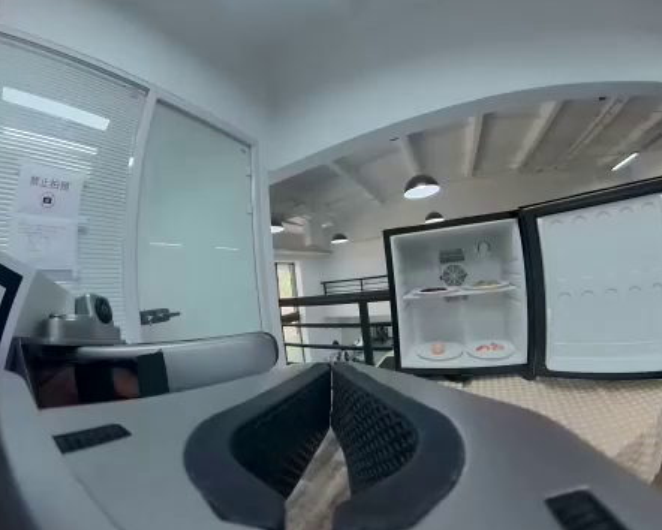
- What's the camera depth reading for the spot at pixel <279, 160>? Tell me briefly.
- 1.91 metres.
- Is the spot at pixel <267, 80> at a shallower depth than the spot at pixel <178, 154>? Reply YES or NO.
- NO
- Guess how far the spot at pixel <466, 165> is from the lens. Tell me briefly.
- Around 4.33 metres.
